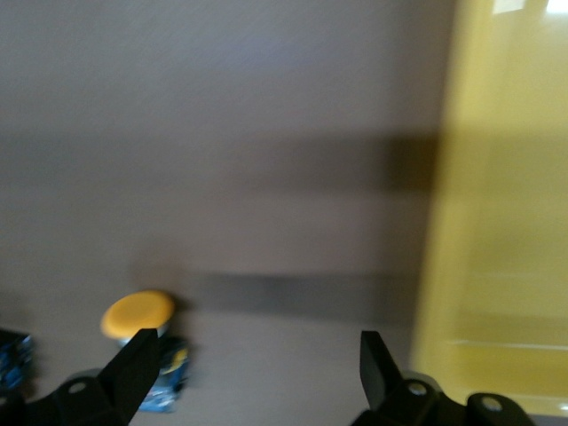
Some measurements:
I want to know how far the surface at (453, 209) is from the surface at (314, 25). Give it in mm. 118
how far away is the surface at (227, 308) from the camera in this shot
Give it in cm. 22.3
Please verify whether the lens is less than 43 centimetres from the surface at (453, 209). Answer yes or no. Yes
